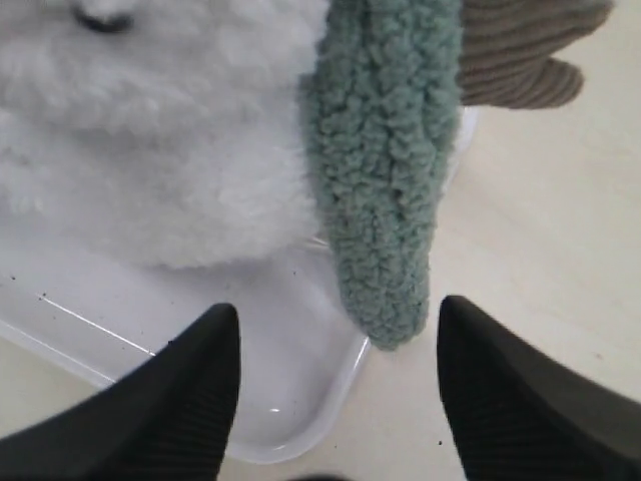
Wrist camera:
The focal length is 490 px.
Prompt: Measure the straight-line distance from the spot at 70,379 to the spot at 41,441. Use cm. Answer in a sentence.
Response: The distance separating the spot at 70,379 and the spot at 41,441 is roughly 16.8 cm.

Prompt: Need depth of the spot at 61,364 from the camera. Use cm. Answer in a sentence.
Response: The spot at 61,364 lies at roughly 21.0 cm from the camera.

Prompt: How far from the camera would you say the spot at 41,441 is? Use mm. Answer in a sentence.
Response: The camera is separated from the spot at 41,441 by 62 mm.

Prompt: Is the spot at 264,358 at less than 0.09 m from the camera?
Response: No.

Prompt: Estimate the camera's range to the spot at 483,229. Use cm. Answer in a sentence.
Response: The distance between the lens and the spot at 483,229 is 22.3 cm.

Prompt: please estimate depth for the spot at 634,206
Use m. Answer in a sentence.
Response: Measured from the camera, the spot at 634,206 is 0.228 m away.

